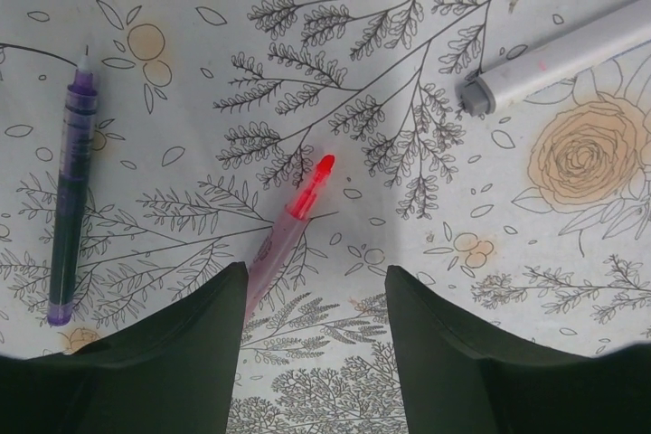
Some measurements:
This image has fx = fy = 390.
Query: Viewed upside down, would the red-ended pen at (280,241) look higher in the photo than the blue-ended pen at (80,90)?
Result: yes
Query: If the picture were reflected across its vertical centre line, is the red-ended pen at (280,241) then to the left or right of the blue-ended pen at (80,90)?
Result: left
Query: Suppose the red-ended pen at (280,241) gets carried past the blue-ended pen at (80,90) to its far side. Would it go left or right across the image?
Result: left
